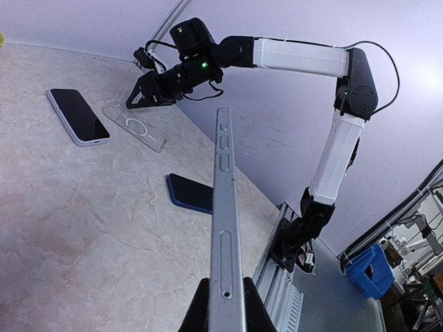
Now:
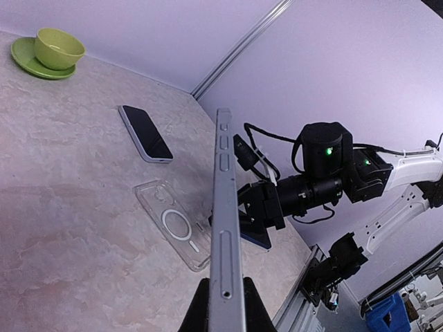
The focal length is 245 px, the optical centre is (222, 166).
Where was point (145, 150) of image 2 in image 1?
[77, 134]
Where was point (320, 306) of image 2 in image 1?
[295, 270]
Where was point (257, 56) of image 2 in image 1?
[200, 12]
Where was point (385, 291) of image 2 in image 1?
[364, 243]
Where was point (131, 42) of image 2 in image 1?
[59, 19]
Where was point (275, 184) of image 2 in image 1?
moved
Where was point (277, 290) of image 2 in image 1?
[244, 263]
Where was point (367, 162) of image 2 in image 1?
moved
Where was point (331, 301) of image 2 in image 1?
[307, 262]
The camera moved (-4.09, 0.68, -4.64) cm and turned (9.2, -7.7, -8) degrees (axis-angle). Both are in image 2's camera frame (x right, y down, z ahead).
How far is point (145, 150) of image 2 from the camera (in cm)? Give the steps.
Same point in image 1: (77, 134)
Lens distortion: too large to triangulate
Depth by eye: about 41.6 cm
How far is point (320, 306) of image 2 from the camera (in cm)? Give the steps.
Same point in image 1: (295, 270)
Lens distortion: too large to triangulate
Depth by eye: about 47.2 cm
